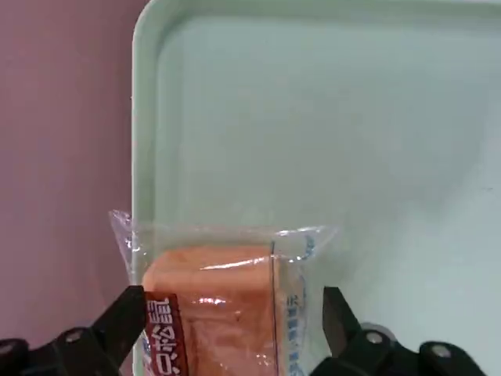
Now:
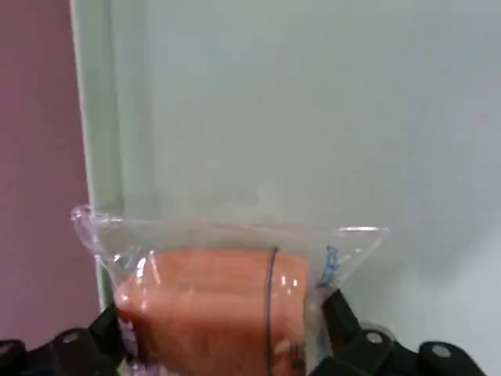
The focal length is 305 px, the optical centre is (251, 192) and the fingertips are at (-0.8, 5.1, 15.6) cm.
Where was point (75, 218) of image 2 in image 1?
[113, 218]
